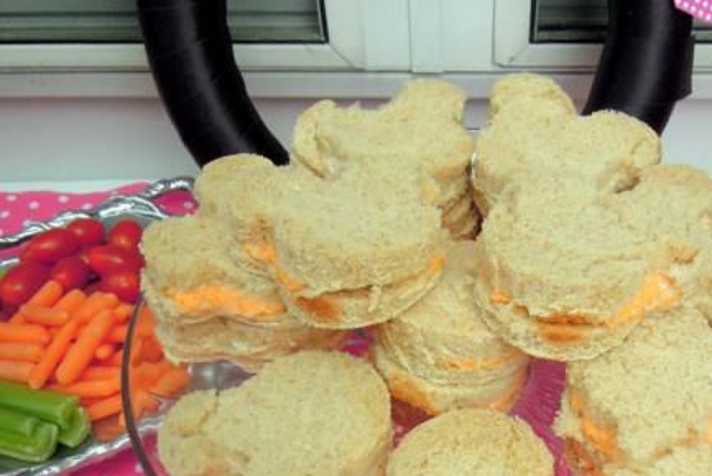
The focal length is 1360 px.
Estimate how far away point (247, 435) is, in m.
0.560
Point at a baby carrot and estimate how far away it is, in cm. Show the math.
Position in the image: (84, 346)
Opposite edges: (61, 384), (109, 308)
Apparent span = sqrt((109 - 61)**2 + (384 - 308)**2) = 90 px
Actual span ~ 4.6 cm
Distance from the camera = focal length * actual span / apparent span = 1360 * 4.6 / 90 = 69.5 cm
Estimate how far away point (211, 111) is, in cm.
74.2
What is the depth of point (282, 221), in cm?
55.7
